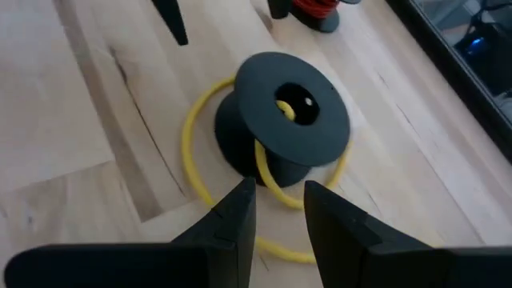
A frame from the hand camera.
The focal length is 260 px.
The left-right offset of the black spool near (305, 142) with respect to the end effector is 1.2 cm right.
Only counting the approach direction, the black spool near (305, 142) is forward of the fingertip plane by 1.8 cm.
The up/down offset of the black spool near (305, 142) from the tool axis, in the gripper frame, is 1.5 cm up.
